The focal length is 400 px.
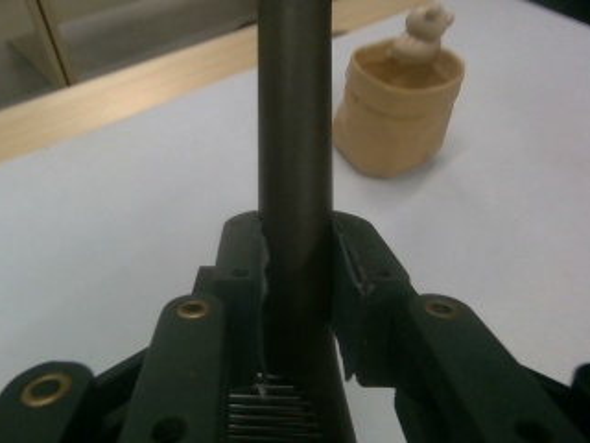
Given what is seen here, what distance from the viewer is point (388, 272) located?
0.076 meters

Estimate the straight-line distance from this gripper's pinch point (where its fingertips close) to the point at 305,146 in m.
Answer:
0.040

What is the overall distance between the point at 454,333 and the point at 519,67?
0.470 meters

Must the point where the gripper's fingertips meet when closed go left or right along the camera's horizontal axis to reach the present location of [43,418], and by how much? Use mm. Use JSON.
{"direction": "left", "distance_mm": 33}

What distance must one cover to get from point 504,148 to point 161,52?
1532 millimetres

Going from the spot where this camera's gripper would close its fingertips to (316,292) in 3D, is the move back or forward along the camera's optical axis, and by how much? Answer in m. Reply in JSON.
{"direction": "back", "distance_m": 0.029}

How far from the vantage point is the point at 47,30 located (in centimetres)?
117.0

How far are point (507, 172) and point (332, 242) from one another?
0.298 meters

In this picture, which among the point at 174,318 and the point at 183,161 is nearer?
the point at 174,318

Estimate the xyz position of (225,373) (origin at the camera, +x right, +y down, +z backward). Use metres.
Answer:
(-0.010, 0.023, -0.058)

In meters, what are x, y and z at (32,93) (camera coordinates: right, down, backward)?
(-0.925, -0.453, -1.313)

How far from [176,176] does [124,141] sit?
5.9cm

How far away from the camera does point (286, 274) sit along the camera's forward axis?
0.082 m

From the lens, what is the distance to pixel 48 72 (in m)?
1.317

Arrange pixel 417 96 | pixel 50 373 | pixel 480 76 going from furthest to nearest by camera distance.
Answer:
pixel 480 76 → pixel 417 96 → pixel 50 373

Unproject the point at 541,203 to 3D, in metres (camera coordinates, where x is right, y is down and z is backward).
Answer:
(0.182, -0.013, -0.316)

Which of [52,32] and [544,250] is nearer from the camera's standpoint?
[544,250]

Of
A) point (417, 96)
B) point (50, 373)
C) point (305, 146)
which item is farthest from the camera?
point (417, 96)

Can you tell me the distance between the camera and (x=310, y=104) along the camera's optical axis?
0.080 meters

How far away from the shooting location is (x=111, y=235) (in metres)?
0.248

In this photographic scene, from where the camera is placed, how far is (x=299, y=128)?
7.9 cm

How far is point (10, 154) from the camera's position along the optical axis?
304 mm

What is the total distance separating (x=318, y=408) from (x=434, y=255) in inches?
8.24

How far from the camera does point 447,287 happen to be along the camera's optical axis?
25.7 cm

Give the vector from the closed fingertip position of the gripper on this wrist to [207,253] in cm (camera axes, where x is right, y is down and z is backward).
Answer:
(-5.5, 1.4, -13.6)

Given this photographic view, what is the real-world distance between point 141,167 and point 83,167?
4.2cm

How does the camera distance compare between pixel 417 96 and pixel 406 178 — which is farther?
pixel 406 178
